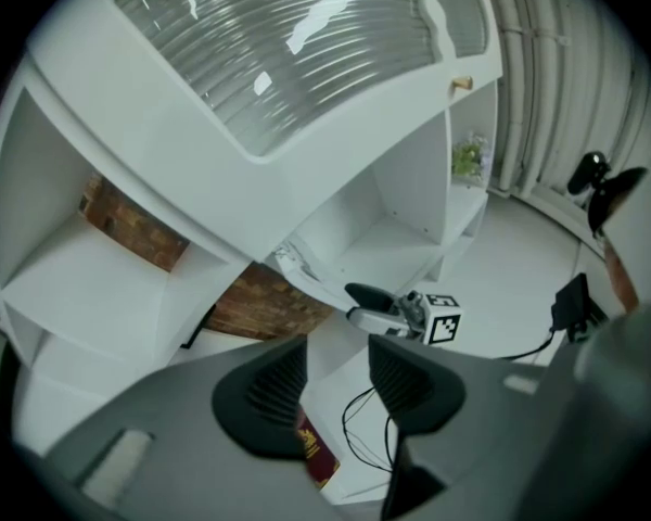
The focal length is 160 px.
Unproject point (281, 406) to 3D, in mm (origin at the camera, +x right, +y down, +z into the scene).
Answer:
(-23, 75, 67)

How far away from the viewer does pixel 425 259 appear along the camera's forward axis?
17.28 inches

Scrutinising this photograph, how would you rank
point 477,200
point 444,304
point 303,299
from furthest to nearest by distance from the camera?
point 303,299, point 477,200, point 444,304

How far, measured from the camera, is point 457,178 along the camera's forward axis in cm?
49.4

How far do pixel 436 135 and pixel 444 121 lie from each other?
3.5cm

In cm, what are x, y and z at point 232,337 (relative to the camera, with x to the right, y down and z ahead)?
(-36.1, 29.6, 56.0)

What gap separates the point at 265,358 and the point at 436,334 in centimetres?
25.7

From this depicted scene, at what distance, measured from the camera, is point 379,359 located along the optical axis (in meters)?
0.081

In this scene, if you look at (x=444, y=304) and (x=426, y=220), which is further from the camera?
(x=426, y=220)

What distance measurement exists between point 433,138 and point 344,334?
823 mm

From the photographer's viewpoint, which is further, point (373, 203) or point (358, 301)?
point (373, 203)

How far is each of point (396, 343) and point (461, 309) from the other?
0.228 m

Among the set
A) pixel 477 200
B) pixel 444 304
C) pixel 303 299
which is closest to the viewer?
pixel 444 304

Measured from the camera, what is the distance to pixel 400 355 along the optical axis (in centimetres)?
6.0

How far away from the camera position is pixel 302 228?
46.5 centimetres

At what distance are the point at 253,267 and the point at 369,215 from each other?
43.9 centimetres

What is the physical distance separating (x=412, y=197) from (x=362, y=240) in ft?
0.760

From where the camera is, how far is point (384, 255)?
1.684 ft

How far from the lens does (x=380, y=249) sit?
0.533m

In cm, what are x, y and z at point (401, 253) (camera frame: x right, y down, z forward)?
(24.2, -2.2, 48.6)

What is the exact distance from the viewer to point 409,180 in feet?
1.240

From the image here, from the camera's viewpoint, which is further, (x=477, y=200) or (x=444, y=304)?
(x=477, y=200)

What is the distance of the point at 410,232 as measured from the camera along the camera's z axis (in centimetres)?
50.4
